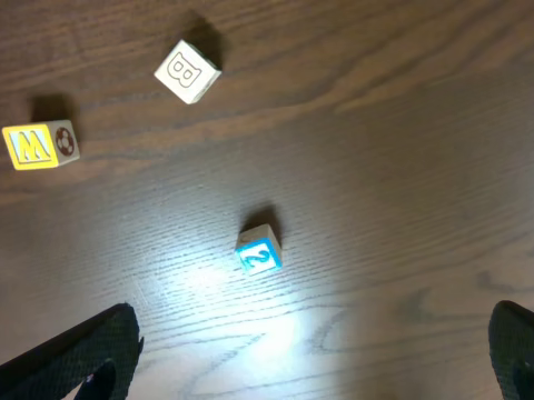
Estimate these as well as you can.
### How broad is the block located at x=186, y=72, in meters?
Approximately 0.032 m

